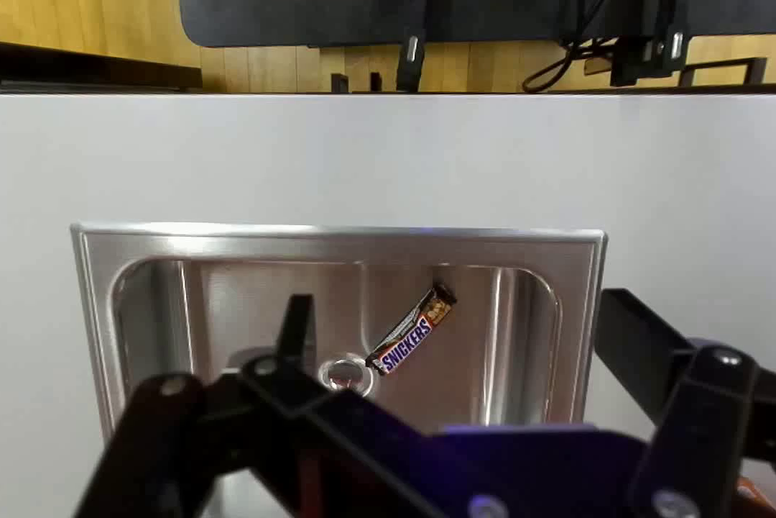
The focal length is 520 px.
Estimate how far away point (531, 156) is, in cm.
43.9
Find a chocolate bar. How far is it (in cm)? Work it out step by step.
Position in the image: (424, 317)
Endpoints: (375, 369), (449, 290)
Size in pixels = √((449 − 375)² + (369 − 290)²) = 108 px
True size ≈ 12.4 cm
Depth = focal length × true size / size in pixels = 520 × 12.4 / 108 = 59.7 cm
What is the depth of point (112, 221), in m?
0.483
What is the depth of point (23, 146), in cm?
46.8
